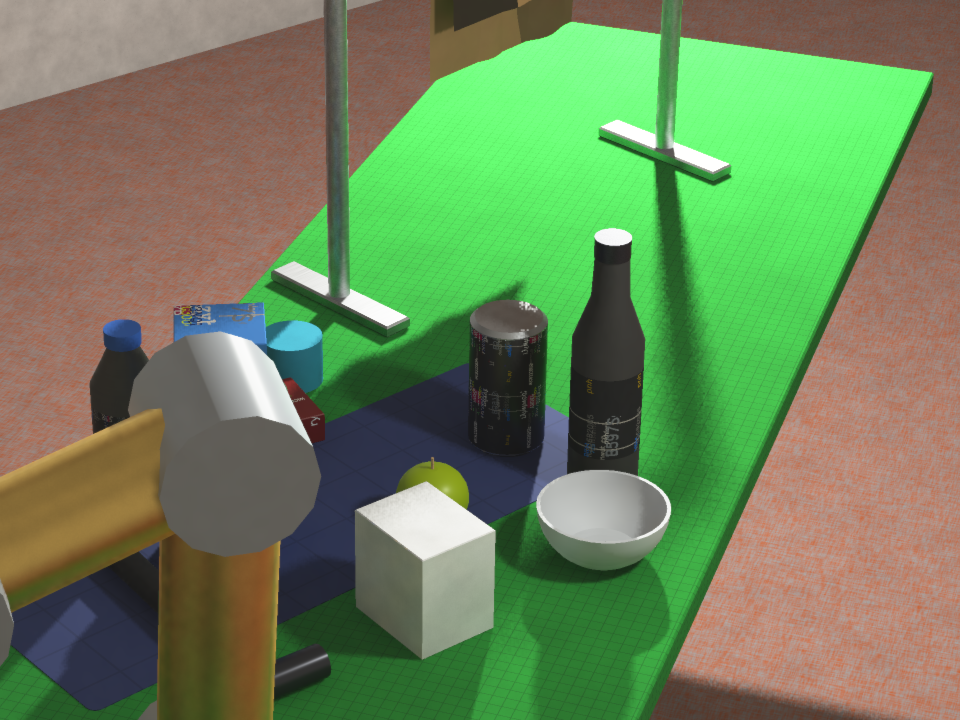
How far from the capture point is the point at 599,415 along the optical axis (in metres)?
2.060

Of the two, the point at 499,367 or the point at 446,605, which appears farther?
the point at 499,367

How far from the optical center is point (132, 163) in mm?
4560

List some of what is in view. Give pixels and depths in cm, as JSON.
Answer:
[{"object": "can", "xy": [507, 377], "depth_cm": 211.4}, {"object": "bowl", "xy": [603, 517], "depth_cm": 206.0}]

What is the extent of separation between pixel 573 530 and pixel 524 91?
899mm

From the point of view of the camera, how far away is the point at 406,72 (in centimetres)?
493.8

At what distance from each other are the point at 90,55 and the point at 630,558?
3.075 meters

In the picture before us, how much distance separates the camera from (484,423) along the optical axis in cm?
214.3

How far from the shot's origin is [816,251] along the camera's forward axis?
250.3cm

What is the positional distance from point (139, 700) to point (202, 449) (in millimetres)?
493

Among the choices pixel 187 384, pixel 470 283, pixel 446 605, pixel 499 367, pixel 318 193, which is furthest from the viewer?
pixel 318 193

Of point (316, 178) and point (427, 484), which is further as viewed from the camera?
point (316, 178)

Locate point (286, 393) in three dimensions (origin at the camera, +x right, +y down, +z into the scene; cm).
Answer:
(-11.4, 2.0, 148.5)

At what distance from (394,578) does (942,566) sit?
173.1 cm

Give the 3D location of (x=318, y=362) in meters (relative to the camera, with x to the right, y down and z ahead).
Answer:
(-0.144, 0.002, 2.246)

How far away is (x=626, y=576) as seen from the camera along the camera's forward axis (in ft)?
6.582

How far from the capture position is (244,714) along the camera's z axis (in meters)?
1.538

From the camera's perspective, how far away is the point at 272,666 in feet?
5.083
